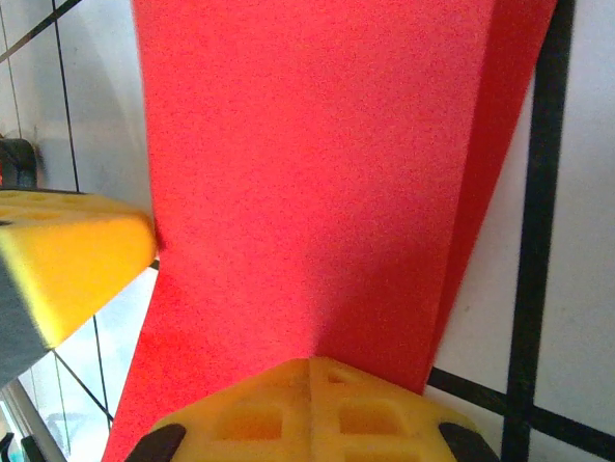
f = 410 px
distance from camera to the paper located at [311, 153] (centimetres)? Leave out the unit.
8.0
depth from camera for the spot at [481, 96]
(Unit: centimetres) Leave out the unit.
5.7
Pick the farther one: the spot at [106, 274] or the spot at [425, 297].
spot at [106, 274]
If I'm looking through this camera, how far away is the spot at [527, 341] (centimetres)? Leave out the unit.
6.1
Guess how far the spot at [513, 344] is from the lens. (Unit: centimetres) Leave out the unit.
6.3
Estimate the real-world distance between the paper located at [311, 153] and the spot at [527, 341]. (Unit: centimetres) Leave out the unit.
4.9
